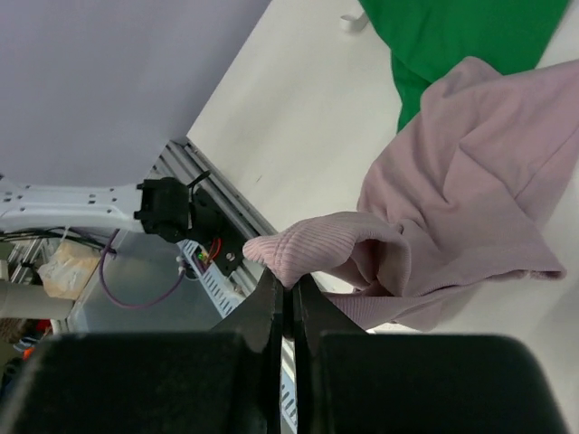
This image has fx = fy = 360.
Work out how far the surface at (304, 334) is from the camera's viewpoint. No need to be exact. 0.07 meters
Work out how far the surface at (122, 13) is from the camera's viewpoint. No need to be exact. 0.64 meters
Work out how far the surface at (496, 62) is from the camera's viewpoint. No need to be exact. 0.40 meters
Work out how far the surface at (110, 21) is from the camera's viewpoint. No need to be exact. 0.64 meters
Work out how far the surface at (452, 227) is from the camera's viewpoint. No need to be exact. 0.37 meters
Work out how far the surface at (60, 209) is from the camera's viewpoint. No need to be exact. 0.49 meters
